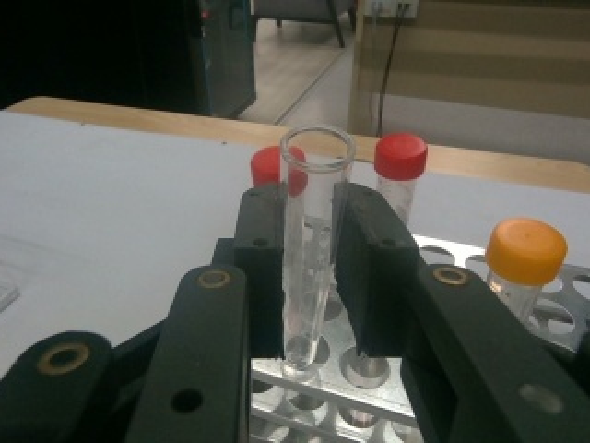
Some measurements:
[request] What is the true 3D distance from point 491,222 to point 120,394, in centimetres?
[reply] 33.7
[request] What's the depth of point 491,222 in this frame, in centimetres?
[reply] 33.8
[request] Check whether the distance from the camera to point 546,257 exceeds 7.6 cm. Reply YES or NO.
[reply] YES.
